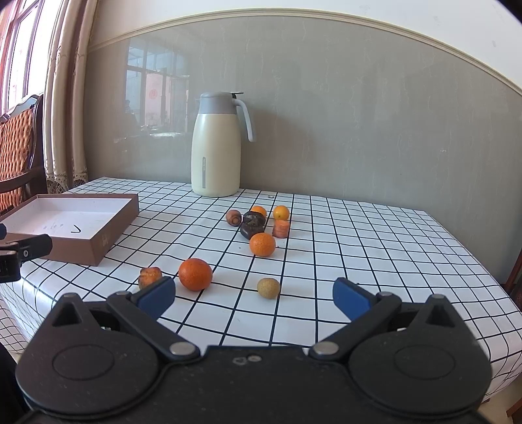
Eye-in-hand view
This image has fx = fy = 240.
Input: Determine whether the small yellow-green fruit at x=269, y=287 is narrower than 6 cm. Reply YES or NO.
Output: YES.
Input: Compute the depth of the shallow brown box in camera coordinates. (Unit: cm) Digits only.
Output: 46.1
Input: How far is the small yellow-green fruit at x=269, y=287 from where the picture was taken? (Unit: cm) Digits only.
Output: 28.0
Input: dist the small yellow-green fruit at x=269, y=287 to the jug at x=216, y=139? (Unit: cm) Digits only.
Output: 41.9
